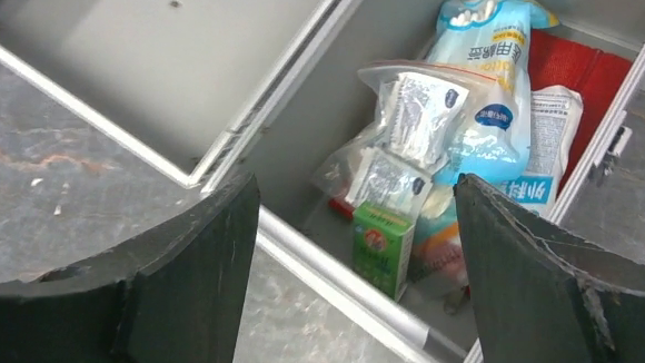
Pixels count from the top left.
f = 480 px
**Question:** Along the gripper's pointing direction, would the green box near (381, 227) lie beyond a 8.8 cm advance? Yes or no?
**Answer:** No.

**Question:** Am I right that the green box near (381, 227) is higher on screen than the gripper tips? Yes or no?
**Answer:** No.

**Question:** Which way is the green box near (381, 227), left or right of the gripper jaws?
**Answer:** From what I can see, right.

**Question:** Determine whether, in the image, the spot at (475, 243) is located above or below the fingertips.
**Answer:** The spot at (475, 243) appears below the fingertips in the image.

